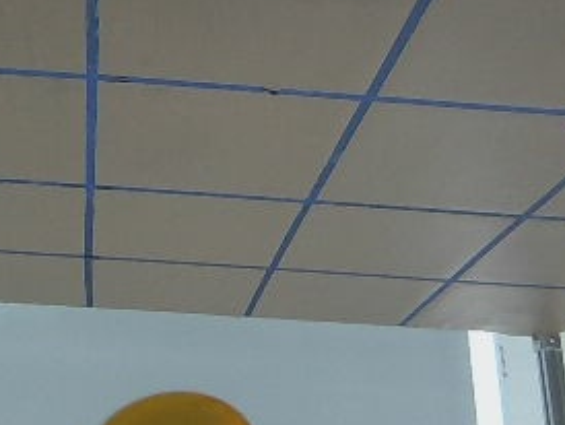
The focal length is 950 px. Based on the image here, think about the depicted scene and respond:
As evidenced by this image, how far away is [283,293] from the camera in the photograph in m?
1.37

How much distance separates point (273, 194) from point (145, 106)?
9.38 inches

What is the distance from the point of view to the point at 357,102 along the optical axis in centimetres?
83.3

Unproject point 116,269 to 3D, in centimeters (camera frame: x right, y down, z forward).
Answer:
(-22.1, 7.6, 127.0)

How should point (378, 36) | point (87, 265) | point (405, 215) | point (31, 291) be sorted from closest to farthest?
point (378, 36) < point (405, 215) < point (87, 265) < point (31, 291)

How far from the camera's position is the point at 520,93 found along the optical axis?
0.82 m

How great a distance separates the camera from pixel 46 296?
138.4 cm

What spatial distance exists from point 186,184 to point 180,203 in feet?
0.16

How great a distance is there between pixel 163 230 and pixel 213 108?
0.32 meters

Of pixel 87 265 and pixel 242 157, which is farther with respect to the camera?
pixel 87 265

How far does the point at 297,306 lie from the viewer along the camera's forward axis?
143.1 cm

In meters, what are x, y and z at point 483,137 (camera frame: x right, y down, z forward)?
(0.184, -0.071, 0.904)

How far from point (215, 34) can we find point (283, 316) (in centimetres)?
81.5

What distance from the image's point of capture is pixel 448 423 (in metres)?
2.55

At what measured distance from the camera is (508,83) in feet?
2.65

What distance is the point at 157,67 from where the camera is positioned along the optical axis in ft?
2.53

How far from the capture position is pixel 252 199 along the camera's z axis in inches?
41.12

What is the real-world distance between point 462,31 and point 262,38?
151mm

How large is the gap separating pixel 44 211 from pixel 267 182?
0.27 metres

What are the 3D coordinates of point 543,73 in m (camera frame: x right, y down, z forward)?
(0.211, -0.114, 0.795)

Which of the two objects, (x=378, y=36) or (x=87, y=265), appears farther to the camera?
(x=87, y=265)

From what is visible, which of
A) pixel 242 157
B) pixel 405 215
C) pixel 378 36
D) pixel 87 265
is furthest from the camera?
pixel 87 265

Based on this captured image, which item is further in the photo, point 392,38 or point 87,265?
point 87,265
